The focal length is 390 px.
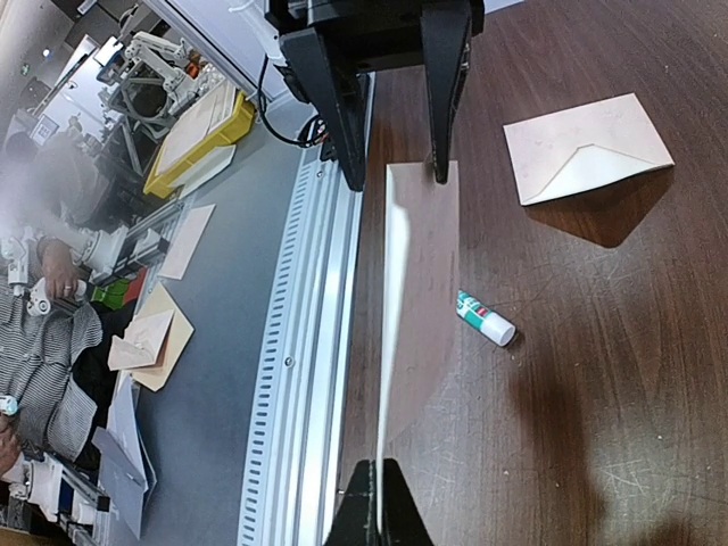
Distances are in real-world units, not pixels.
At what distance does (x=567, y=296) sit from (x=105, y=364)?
924 mm

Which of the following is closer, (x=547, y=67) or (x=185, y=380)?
(x=547, y=67)

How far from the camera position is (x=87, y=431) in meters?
0.67

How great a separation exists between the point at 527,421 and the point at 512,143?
285mm

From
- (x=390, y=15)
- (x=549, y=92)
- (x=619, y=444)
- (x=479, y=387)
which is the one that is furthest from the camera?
(x=549, y=92)

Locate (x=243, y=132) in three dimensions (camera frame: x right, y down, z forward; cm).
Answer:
(-27.6, -30.3, 78.4)

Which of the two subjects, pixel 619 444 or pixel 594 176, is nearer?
pixel 619 444

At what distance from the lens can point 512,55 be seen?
457 millimetres

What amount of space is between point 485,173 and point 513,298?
0.15 meters

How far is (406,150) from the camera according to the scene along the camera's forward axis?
47.7 cm

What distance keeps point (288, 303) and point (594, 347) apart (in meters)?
0.34

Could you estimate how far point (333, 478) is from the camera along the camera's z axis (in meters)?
0.33

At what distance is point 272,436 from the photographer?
1.257 ft

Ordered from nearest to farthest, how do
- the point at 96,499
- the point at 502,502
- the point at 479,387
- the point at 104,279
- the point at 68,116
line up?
the point at 502,502
the point at 479,387
the point at 96,499
the point at 104,279
the point at 68,116

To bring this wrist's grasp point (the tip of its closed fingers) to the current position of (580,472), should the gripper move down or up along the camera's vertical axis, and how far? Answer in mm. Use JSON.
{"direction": "down", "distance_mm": 91}

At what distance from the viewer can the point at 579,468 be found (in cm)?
22.5

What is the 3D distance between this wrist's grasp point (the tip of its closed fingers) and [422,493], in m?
0.23

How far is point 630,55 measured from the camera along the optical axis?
13.70 inches

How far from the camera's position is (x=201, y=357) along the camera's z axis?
51.3 cm

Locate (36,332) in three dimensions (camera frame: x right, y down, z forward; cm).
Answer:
(-76.3, 14.3, 64.9)

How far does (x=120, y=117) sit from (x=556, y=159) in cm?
378.4

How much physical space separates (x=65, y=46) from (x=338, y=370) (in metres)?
4.63

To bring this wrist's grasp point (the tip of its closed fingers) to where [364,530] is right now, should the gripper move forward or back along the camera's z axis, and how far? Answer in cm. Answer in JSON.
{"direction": "back", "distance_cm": 3.1}

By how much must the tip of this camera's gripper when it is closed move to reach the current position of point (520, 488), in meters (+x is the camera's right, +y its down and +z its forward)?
(0.111, 0.108, 0.149)

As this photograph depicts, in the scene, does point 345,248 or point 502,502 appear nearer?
point 502,502

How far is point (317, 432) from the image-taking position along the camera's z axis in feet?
1.17

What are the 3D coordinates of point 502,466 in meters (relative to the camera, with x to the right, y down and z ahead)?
(0.101, 0.150, 0.257)
